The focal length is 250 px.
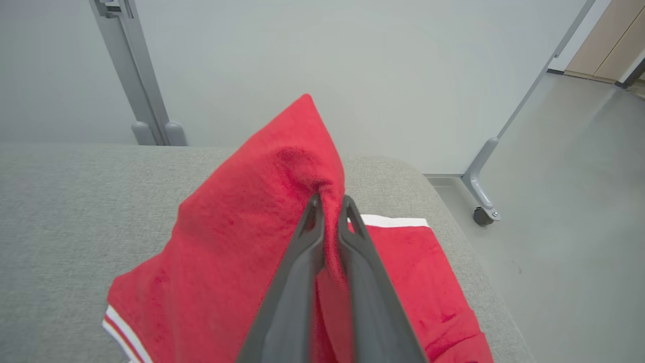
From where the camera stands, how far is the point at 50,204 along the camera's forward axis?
0.250 meters

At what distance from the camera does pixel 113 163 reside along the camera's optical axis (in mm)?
314

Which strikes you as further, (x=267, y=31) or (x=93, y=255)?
(x=267, y=31)

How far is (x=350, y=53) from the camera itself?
21.72 inches

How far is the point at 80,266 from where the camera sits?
0.209 metres

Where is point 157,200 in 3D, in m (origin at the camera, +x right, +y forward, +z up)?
(-0.183, 0.276, -0.023)

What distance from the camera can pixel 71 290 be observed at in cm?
19.4

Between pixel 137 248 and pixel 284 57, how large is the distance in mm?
467

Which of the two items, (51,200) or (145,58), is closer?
(51,200)

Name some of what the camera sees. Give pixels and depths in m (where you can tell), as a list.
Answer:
- caster (481,216)
- grey post (136,76): 0.533 m

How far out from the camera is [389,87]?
61.2 centimetres

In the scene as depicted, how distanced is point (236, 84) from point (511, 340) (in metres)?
0.626

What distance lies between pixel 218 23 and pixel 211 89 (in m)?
0.141

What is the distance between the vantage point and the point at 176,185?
29.8 centimetres

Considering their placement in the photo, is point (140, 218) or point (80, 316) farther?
point (140, 218)

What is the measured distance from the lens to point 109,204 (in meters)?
0.262

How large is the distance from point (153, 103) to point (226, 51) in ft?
0.707

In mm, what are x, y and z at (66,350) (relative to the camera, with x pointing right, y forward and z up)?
(-183, 167, -123)
